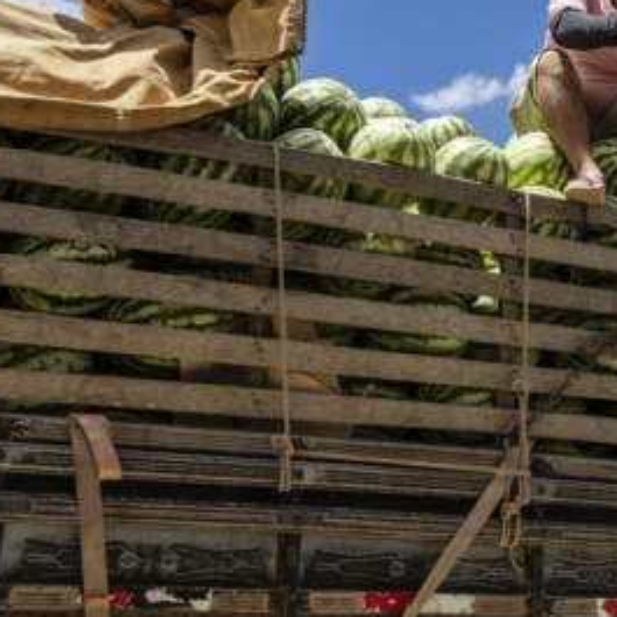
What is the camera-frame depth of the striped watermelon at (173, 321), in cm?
330.5
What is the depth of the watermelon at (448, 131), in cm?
438.7
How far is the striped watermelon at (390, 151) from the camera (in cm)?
395.9
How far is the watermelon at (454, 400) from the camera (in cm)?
371.5
